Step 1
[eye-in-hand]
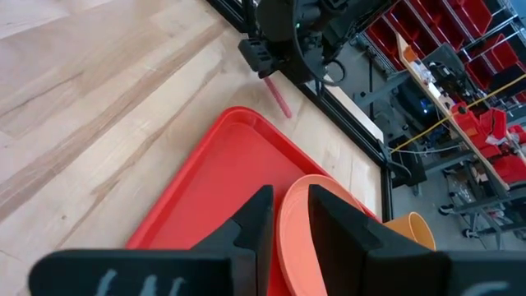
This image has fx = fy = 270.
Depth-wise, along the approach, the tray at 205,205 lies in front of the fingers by 8 inches.
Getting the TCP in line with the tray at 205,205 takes 3 inches left and 5 inches down.
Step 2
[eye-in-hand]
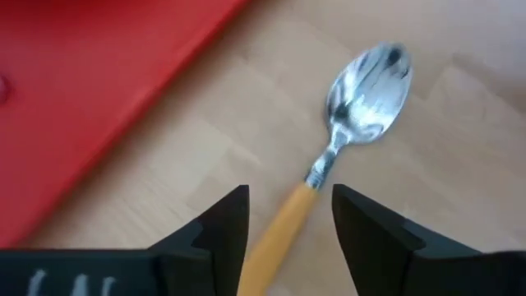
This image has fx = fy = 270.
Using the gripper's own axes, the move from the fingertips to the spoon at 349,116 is 1 inch right, 1 inch up and 2 inches forward.
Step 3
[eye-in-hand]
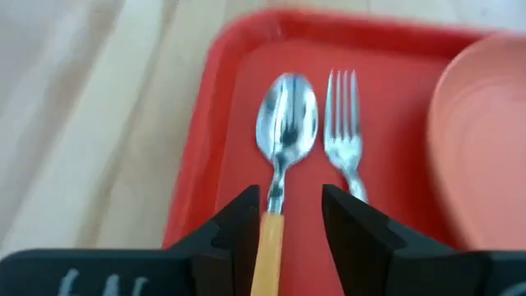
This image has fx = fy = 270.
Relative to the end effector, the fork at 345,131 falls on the right.
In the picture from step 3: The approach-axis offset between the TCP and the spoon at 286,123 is 3 inches.
